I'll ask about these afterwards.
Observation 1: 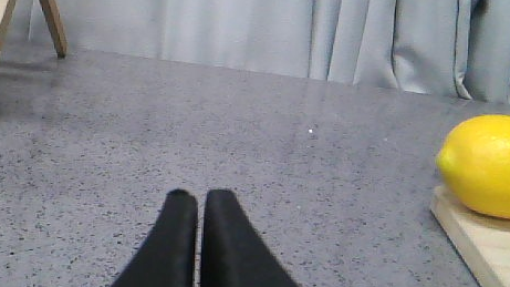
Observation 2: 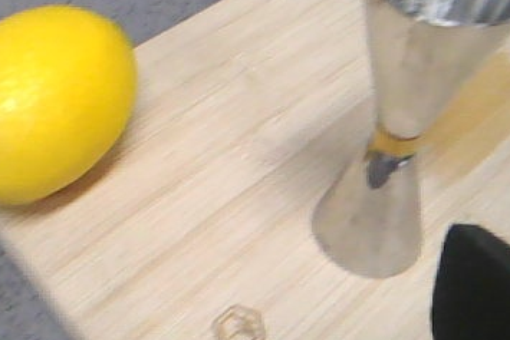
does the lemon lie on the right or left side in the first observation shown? right
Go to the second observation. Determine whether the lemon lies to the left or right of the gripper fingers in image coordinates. left
